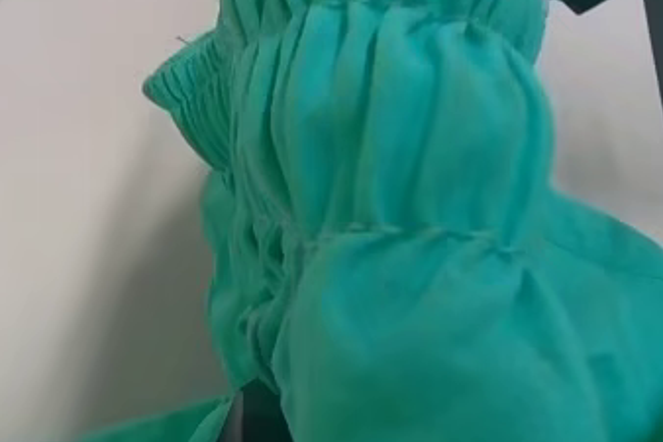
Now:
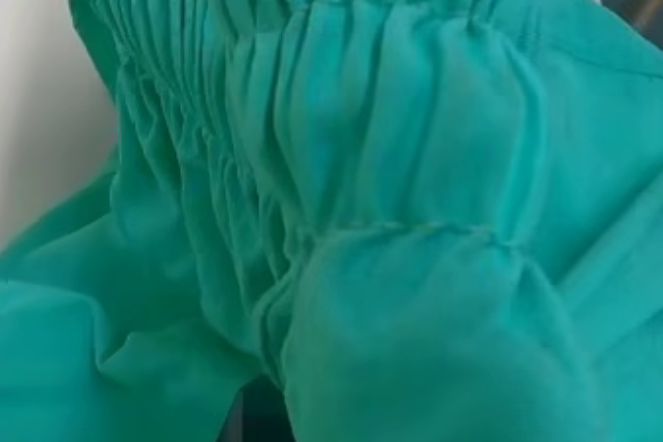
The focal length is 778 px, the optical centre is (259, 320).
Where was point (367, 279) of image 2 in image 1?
moved
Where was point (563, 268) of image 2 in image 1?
out of view
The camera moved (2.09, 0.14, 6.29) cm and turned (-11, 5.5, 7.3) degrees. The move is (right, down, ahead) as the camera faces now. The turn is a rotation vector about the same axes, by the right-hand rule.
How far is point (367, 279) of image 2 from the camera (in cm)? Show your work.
Same point in image 1: it moved, so can't triangulate
Depth ≈ 6.4 cm
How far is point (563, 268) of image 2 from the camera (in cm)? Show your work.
Same point in image 1: out of view, so can't triangulate
Depth ≈ 8.6 cm
